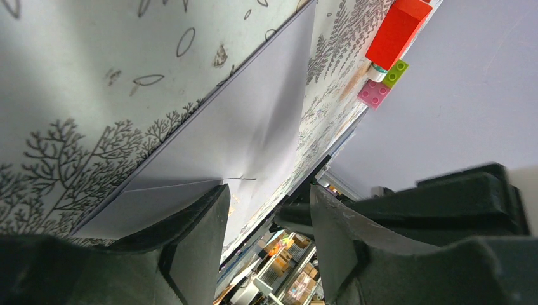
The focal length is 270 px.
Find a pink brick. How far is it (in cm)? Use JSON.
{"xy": [372, 94], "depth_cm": 37.2}
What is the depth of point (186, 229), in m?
0.083
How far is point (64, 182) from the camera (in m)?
0.062
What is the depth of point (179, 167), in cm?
10.0
